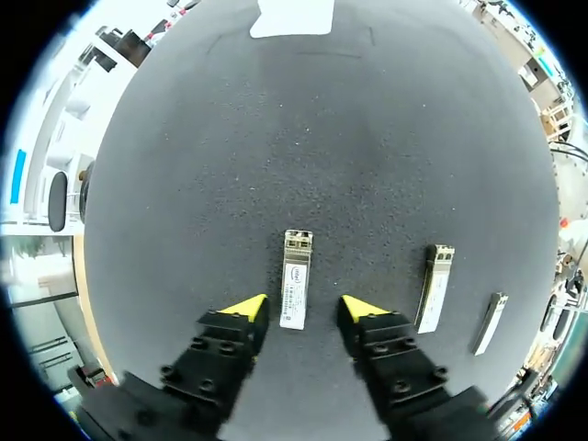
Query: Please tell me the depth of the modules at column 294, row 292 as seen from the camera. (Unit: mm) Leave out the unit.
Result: 101
